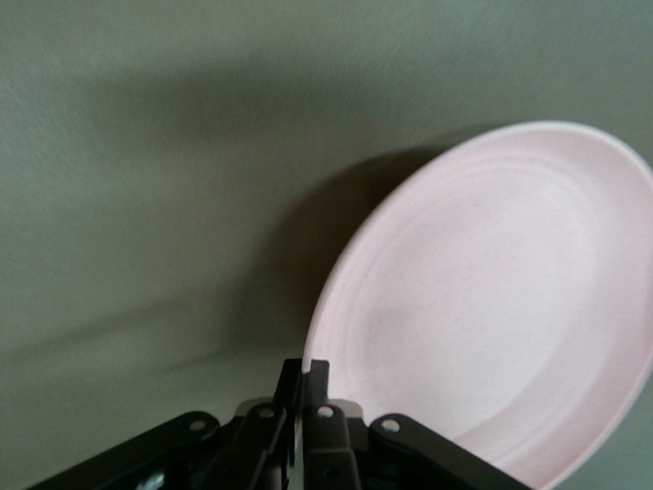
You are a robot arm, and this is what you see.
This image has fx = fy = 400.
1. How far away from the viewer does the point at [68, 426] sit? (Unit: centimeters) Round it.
16cm
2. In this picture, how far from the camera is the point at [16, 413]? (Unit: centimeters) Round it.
16cm
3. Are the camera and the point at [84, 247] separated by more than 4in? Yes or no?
yes
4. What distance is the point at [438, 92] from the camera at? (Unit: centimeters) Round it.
18cm
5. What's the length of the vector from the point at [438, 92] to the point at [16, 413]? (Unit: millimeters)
220mm
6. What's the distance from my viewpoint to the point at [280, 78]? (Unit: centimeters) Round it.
15cm
